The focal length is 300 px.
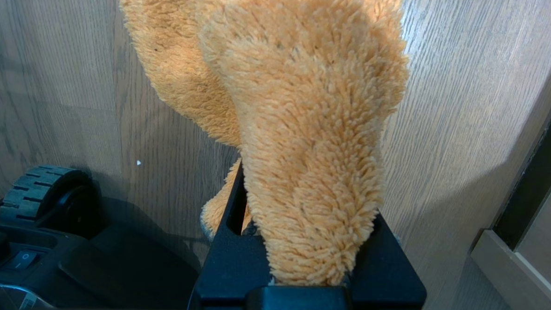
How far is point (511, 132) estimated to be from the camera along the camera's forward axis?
454 mm

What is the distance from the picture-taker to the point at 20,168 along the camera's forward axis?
49.8 centimetres

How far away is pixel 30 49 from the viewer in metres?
0.421

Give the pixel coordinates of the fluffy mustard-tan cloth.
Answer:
[305,114]

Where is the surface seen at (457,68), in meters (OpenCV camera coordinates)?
(0.254, -0.122, 0.420)

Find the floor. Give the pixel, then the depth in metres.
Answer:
(62, 77), 0.435 metres

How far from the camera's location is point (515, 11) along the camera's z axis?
1.288ft

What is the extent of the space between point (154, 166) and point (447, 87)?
0.464 meters

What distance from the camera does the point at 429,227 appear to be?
523 millimetres

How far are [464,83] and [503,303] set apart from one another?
1.530ft

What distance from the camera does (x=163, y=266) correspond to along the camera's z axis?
46.1 centimetres

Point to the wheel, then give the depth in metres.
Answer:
(29, 189), 0.391 metres

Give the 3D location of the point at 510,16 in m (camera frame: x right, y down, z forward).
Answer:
(0.311, -0.183, 0.395)

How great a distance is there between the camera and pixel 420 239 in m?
0.532

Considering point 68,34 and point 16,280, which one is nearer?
point 16,280

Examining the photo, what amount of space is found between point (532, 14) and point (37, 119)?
732 millimetres

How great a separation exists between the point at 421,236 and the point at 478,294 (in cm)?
19.8

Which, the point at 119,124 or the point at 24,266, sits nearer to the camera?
the point at 24,266

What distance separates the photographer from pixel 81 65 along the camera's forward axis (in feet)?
1.402

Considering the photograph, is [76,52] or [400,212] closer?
[76,52]
